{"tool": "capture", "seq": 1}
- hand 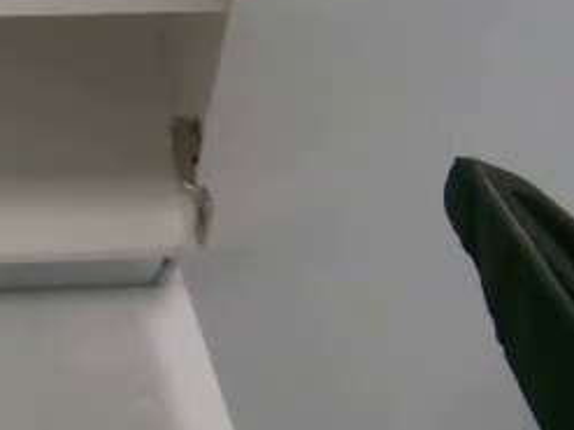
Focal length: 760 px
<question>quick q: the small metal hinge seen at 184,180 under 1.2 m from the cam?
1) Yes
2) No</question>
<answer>1)</answer>
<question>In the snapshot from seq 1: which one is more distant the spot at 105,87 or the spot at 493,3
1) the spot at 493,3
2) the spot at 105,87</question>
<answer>2)</answer>
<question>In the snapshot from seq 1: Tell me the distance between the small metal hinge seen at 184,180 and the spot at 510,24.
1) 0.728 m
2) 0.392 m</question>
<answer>2)</answer>
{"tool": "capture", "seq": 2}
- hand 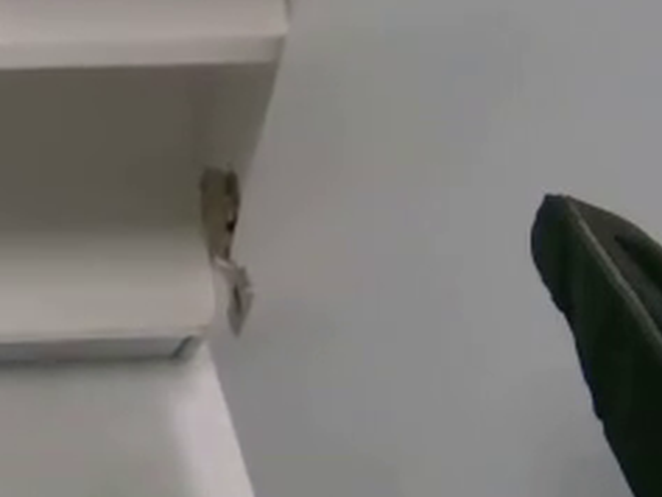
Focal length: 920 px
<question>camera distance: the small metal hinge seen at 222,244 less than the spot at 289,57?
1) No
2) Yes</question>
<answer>1)</answer>
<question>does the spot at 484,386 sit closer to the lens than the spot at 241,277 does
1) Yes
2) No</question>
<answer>1)</answer>
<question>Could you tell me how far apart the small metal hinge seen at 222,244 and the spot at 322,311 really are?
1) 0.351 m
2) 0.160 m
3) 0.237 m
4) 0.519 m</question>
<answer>2)</answer>
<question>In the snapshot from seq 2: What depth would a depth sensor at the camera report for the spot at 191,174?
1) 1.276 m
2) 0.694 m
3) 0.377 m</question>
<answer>2)</answer>
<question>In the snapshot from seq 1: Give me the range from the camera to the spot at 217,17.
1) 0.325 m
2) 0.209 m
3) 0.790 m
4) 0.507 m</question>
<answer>4)</answer>
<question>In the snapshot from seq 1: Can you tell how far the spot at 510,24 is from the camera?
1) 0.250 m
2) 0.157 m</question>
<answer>1)</answer>
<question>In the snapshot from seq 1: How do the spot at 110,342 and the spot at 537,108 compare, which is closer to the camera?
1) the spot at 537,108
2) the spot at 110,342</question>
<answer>1)</answer>
